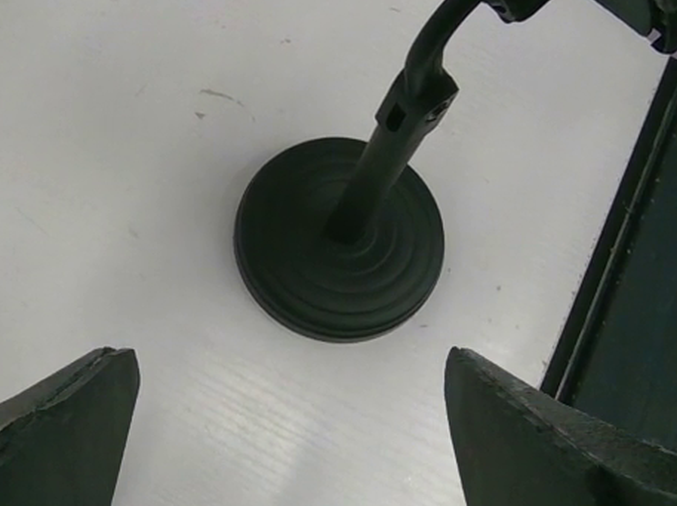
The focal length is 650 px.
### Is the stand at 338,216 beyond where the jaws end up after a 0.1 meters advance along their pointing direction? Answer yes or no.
Yes.

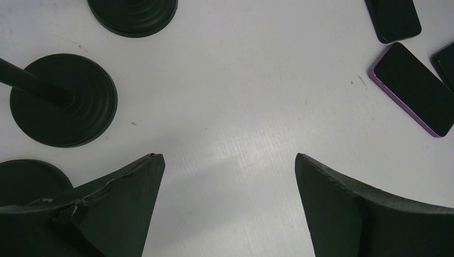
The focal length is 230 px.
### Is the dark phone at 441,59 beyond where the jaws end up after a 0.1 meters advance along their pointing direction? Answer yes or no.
Yes.

